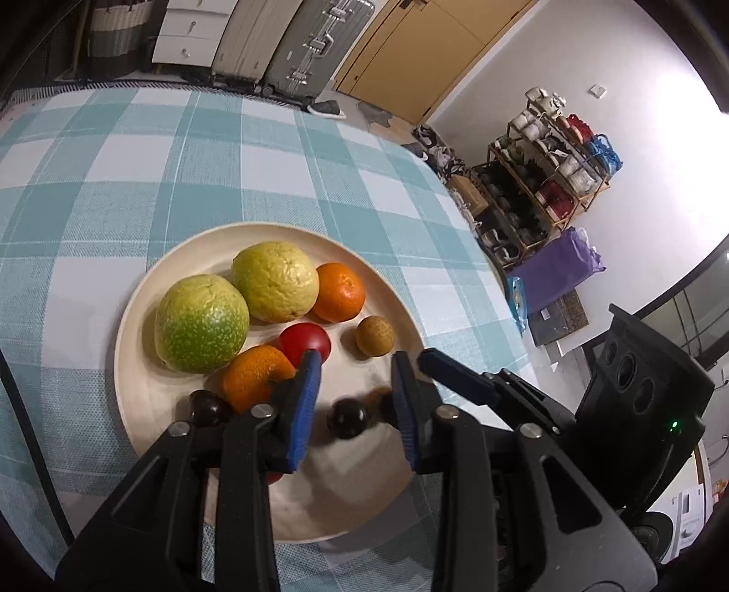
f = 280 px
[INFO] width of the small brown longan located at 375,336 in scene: 31 millimetres
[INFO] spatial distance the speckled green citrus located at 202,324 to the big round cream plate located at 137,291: 54 millimetres
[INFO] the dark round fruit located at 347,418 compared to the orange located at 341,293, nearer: the dark round fruit
